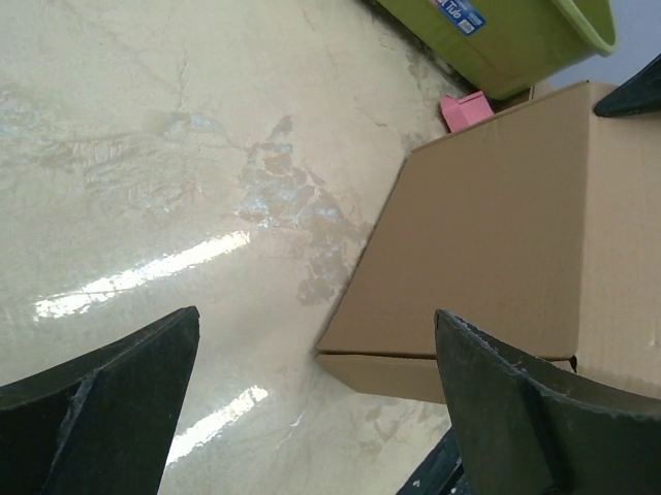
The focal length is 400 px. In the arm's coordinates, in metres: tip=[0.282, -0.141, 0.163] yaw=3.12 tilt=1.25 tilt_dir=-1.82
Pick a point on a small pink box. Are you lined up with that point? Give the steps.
Small pink box: at (465, 112)
Where the gripper would land if it went straight down: (191, 351)
Error right in the picture: about 0.298 m
Error up in the picture: about 0.312 m
Picture right, in the arm's axes = (cos(yaw), sin(yaw)) = (cos(3.12), sin(3.12)) = (-1.000, 0.022)
Picture up, in the arm's axes = (-sin(yaw), cos(yaw)) = (-0.022, -1.000)
Move = error right * picture right + error up * picture up = 0.298 * (-1.000, 0.022) + 0.312 * (-0.022, -1.000) = (-0.305, -0.305) m
Goal = tip + move = (0.282, -0.141) + (-0.305, -0.305) = (-0.023, -0.446) m
Length of the move = sqrt((-0.305)^2 + (-0.305)^2) = 0.431 m
Lined up (within 0.02 m)? 0.431 >= 0.02, so no
